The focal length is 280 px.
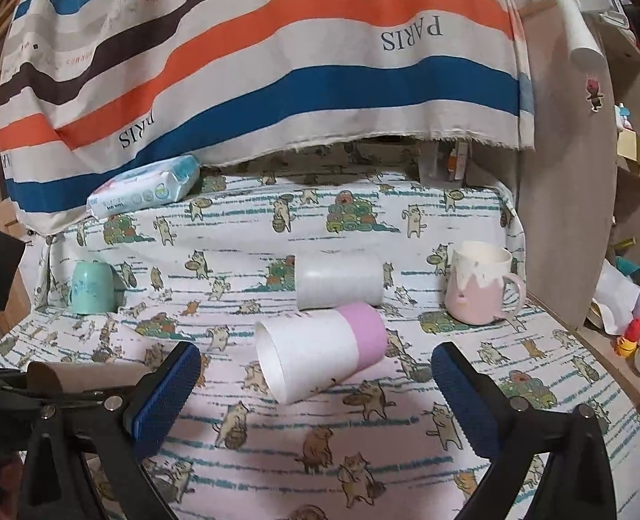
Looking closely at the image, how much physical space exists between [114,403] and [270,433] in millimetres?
170

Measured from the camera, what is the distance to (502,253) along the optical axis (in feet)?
1.041

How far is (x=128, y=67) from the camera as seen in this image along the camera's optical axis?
32.8 cm

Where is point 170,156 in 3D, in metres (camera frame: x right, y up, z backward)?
(-0.280, 0.196, -0.443)

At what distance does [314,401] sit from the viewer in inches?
9.00

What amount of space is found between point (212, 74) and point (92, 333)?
44.9 cm

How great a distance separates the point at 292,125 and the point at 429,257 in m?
0.290

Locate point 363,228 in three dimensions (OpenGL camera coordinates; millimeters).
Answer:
(66, 47, -416)

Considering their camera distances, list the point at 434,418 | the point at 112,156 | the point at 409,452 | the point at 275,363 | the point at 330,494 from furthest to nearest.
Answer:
the point at 112,156
the point at 275,363
the point at 434,418
the point at 409,452
the point at 330,494

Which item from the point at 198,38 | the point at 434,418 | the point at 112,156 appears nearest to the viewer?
the point at 434,418

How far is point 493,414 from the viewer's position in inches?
2.33

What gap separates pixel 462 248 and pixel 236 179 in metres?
0.391

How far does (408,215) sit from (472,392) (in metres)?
0.363

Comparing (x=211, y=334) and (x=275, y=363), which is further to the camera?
(x=211, y=334)

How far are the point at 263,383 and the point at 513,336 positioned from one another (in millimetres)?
309

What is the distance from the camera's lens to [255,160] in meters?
0.523

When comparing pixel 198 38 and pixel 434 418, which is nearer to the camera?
pixel 434 418

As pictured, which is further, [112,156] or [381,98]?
[112,156]

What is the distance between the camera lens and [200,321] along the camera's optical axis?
35.9 cm

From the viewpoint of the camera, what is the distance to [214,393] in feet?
0.779

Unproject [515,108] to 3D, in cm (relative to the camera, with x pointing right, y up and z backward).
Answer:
(29.7, 23.1, -29.7)

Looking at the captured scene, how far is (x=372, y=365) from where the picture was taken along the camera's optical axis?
10.51 inches

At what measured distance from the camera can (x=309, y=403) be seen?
0.744 ft
